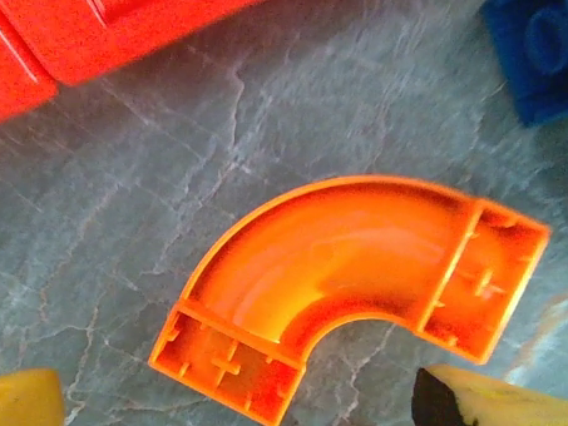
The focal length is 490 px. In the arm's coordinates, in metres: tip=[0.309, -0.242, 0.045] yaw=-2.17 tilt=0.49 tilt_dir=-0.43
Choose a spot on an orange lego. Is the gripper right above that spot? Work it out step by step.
Orange lego: at (431, 259)
Where the gripper would land: (236, 370)
Gap right in the image ≈ 0.043 m
Gap up in the image ≈ 0.024 m
Image right, in the arm's axes = (cos(yaw), sin(yaw)) = (cos(-2.17), sin(-2.17)) = (-0.564, -0.826)
Image up, in the arm's axes = (-sin(yaw), cos(yaw)) = (0.826, -0.564)
Move = gap right × image right + gap up × image up = 0.043 × (-0.564, -0.826) + 0.024 × (0.826, -0.564) = (-0.004, -0.049) m
Goal = tip + move = (0.309, -0.242) + (-0.004, -0.049) = (0.305, -0.291) m
Length of the move = √((-0.004)² + (-0.049)²) = 0.049 m
Lined up (within 0.02 m)? 0.049 ≥ 0.02, so no
